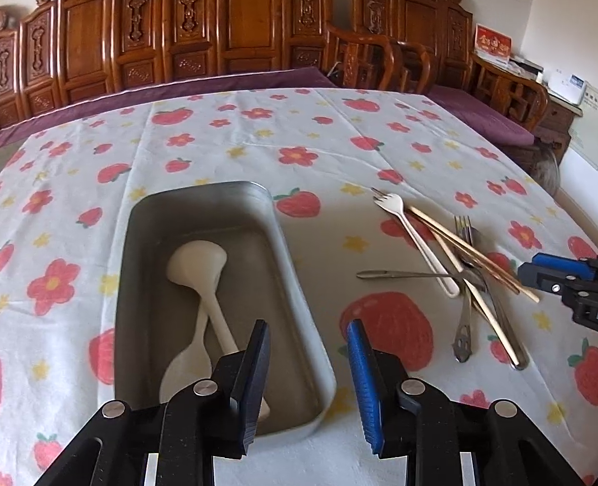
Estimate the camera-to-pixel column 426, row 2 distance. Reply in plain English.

Maybe 42.7 inches.

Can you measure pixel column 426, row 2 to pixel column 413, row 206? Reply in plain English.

About 56.3 inches.

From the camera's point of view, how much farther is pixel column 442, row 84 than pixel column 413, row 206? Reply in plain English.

Depth difference is 38.6 inches.

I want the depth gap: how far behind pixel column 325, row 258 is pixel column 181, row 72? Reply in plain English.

Looks like 30.6 inches.

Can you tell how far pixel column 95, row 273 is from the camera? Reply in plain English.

The camera is 10.0 inches from pixel column 95, row 273.

